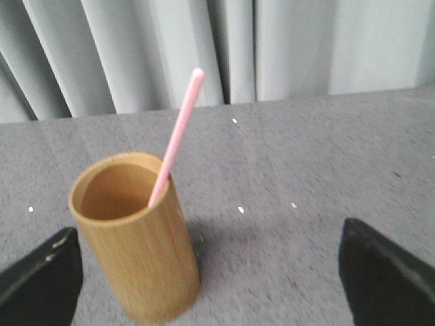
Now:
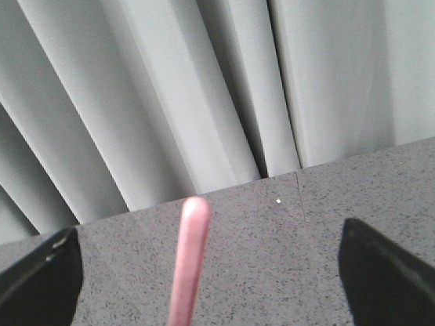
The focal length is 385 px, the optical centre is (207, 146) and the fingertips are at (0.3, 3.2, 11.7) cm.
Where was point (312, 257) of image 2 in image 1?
[249, 156]
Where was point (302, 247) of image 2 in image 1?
[244, 150]
